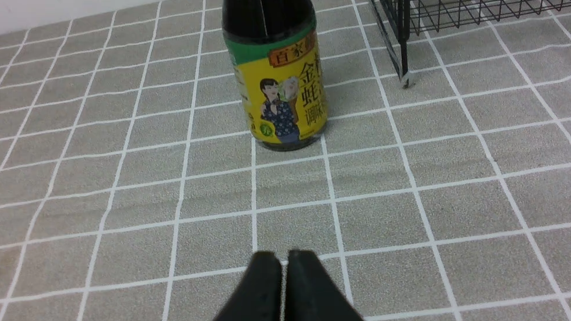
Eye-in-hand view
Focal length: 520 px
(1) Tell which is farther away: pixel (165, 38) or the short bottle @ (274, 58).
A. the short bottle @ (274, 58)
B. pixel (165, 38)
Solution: B
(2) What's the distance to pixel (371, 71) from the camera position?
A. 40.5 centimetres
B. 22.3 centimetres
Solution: A
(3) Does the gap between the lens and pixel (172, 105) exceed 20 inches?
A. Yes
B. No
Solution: B
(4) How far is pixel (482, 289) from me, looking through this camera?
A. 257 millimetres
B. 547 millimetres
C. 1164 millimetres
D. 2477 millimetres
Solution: A
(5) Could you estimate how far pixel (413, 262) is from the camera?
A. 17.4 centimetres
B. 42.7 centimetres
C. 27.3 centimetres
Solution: C
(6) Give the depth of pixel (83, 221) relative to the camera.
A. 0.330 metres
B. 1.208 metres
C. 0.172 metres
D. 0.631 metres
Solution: A
